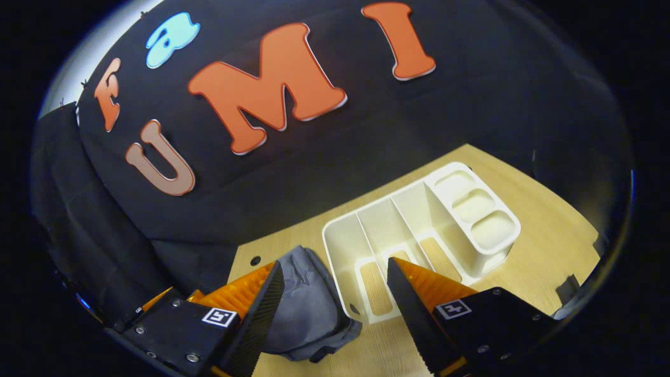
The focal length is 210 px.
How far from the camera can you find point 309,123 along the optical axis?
510 mm

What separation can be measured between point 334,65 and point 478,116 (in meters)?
0.557

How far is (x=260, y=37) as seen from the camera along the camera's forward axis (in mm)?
352

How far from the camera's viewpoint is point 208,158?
1.696 feet

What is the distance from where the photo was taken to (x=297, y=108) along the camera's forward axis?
0.475 m

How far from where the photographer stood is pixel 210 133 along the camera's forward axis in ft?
1.558

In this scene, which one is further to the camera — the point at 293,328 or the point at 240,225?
the point at 240,225

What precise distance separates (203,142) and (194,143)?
1.38 inches

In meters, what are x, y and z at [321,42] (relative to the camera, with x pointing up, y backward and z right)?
(0.415, -0.390, -0.030)

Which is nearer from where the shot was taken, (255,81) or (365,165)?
(255,81)

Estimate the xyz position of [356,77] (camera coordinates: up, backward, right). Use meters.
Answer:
(0.326, -0.459, 0.060)

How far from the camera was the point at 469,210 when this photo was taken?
0.314m

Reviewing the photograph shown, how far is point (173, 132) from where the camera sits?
0.446m

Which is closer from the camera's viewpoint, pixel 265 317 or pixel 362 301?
pixel 265 317

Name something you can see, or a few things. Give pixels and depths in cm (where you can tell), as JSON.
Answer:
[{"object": "schoolbag", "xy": [307, 306], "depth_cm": 43.5}, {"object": "bookshelf", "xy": [420, 227]}]

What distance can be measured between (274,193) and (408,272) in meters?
0.555

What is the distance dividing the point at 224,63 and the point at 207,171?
1.205 ft

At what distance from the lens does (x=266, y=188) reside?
0.605 meters
